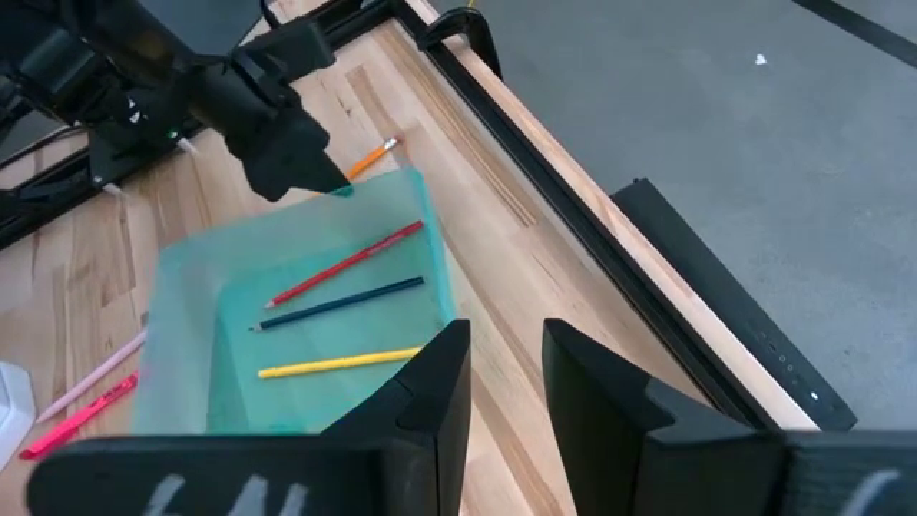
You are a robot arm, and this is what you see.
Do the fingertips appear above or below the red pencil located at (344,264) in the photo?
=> Below
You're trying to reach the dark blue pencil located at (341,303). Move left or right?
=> Left
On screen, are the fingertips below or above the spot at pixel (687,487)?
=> Above
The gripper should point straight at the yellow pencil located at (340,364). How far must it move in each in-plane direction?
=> Left: 12.1 centimetres and down: 16.9 centimetres
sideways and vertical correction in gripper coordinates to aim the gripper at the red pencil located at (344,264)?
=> Left: 12.9 centimetres and down: 10.5 centimetres
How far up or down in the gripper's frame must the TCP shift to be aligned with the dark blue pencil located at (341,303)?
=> Down: 13.2 centimetres
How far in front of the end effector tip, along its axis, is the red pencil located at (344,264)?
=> 31.9 centimetres
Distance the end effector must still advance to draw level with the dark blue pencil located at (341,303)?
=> 29.1 centimetres
